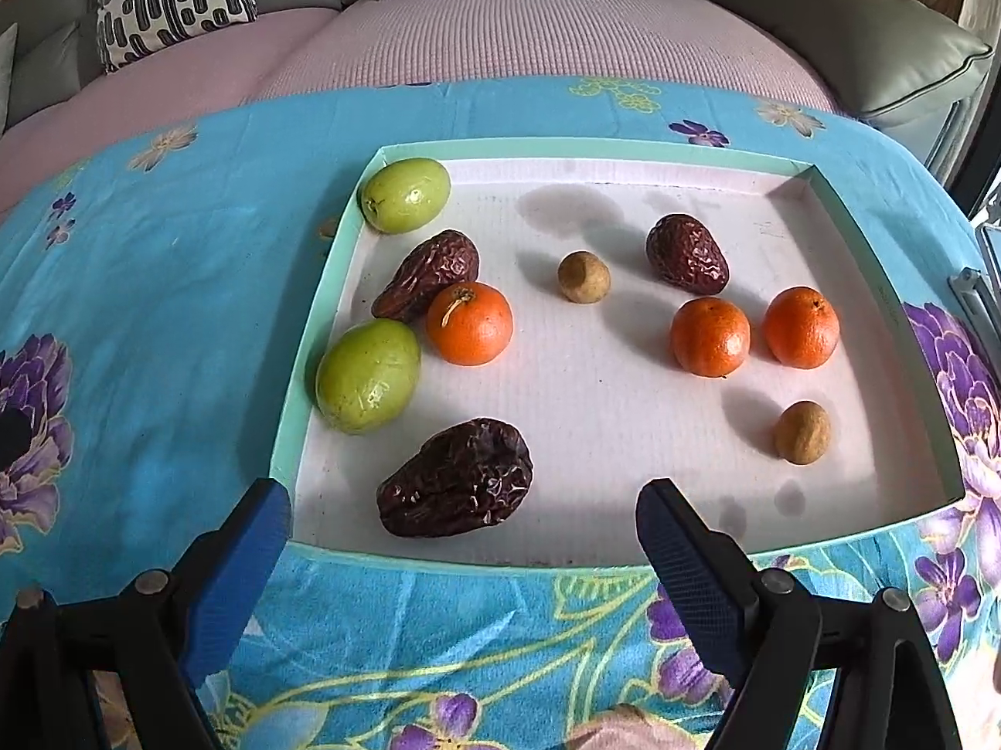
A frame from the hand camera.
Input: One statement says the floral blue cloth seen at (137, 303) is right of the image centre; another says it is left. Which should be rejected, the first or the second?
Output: the first
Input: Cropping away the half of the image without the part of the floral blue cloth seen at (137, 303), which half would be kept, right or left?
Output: left
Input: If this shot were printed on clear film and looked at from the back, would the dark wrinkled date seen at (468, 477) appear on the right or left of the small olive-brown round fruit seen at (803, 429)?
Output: right
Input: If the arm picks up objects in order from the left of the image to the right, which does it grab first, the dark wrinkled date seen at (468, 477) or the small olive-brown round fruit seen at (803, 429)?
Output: the dark wrinkled date
